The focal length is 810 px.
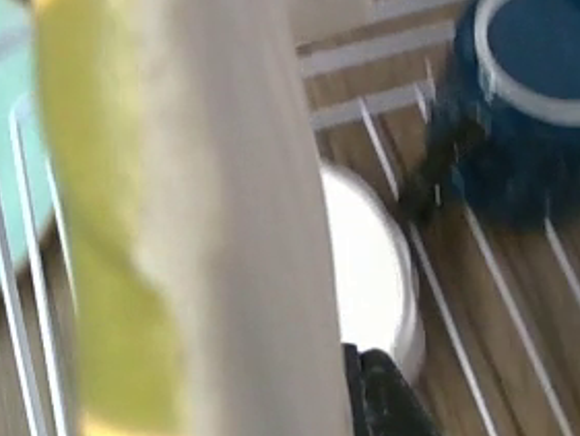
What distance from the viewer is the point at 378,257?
1.051 ft

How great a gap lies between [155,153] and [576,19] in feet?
0.96

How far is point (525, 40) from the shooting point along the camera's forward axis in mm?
309

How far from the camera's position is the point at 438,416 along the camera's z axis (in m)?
0.36

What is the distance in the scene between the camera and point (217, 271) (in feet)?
0.20

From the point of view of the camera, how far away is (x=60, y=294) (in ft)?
1.23

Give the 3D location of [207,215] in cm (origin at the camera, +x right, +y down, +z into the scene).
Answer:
(-0.6, 0.0, 5.9)

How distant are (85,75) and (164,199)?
0.035 ft

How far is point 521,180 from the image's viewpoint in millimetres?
333

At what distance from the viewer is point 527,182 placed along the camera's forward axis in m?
0.33

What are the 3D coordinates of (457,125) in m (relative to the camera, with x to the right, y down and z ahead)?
(0.066, -0.037, 0.316)

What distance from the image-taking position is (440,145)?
1.050 ft

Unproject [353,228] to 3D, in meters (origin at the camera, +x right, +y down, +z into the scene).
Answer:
(0.026, 0.003, 0.324)

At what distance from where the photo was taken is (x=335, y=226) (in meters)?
0.32
